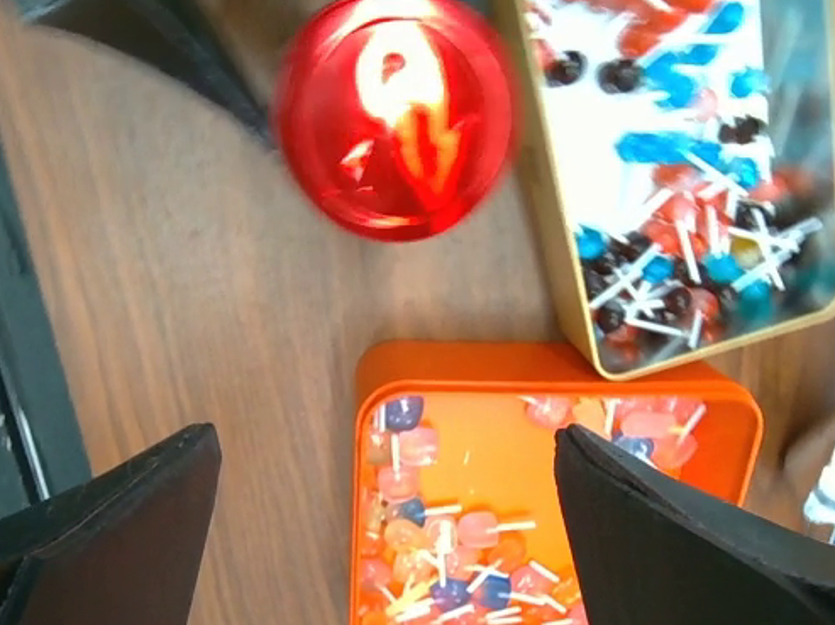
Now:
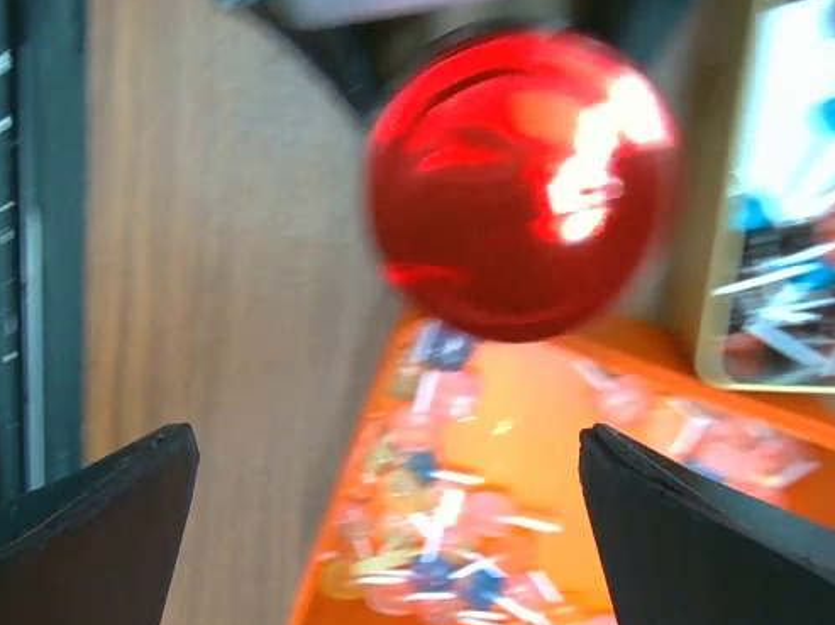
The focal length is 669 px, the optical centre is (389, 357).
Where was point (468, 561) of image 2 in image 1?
[476, 573]
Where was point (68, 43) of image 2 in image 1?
[14, 271]
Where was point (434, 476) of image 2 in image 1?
[425, 516]
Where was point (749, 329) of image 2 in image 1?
[625, 321]
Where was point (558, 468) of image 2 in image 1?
[521, 474]
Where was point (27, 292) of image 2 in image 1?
[39, 480]
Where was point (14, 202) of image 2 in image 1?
[6, 412]
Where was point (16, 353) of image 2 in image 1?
hidden
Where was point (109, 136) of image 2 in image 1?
[73, 336]
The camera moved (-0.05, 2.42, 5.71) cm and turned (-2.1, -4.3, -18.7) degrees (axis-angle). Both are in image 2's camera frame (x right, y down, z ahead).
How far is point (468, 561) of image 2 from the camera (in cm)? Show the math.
Same point in image 1: (476, 573)
Lens distortion: small
With the camera's turn undone = (476, 573) rotated by (2.1, 4.3, 18.7) degrees = (455, 573)
Shift in x = 455 - 468 = -13 px
Pixels from centre = 455 - 389 = 66 px
Depth = (focal length * move right - pixels from centre * move ahead) / shift = (669 * (-0.05) - 66 * 5.71) / (-13) = (-33.45 - 376.86) / (-13) = -410.31 / (-13) = 31.6 cm
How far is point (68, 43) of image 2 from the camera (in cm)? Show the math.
Same point in image 1: (14, 271)
Lens distortion: small
With the camera's turn undone = (14, 271) rotated by (2.1, 4.3, 18.7) degrees = (123, 145)
Shift in y = 145 - 43 = 102 px
Pixels from centre = 145 - 357 = -212 px
Depth = (focal length * move down - pixels from centre * move ahead) / shift = (669 * 2.42 - (-212) * 5.71) / 102 = (1618.98 - (-1210.52)) / 102 = 2829.5 / 102 = 27.7 cm
